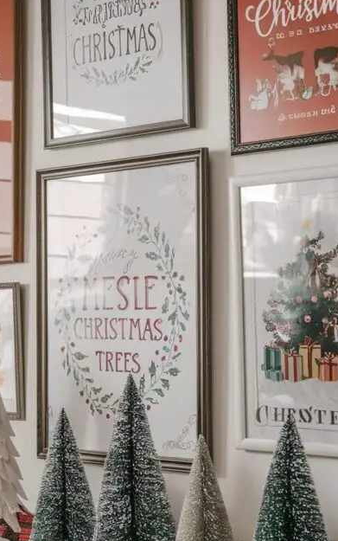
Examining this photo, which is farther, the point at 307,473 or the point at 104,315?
the point at 104,315

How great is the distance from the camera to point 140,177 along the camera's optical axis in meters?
2.07

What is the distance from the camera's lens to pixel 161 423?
1991mm

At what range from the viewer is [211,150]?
1.99m

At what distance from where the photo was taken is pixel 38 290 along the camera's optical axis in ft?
7.33

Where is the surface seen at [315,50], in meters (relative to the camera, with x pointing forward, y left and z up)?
(1.85, -0.29, 0.44)

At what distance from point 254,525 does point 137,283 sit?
584 millimetres

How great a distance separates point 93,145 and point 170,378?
0.59 meters

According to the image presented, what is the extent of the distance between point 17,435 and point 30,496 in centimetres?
15

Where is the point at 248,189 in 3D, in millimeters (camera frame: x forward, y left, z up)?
(1912, -164, 168)

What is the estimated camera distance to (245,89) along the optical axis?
1933mm

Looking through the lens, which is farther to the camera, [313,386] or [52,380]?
[52,380]

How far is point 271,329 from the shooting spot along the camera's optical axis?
6.11ft

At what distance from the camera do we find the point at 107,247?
2.11 meters

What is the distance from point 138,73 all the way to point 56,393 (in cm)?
77

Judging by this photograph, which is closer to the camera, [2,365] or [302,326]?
[302,326]

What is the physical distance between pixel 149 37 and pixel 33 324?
2.44ft

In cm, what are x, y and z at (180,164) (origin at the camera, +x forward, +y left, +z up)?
(200, -2, 23)

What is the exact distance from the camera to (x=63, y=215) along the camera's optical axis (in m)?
2.20

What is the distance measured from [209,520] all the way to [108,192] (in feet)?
2.59

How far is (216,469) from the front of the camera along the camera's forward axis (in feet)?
6.34
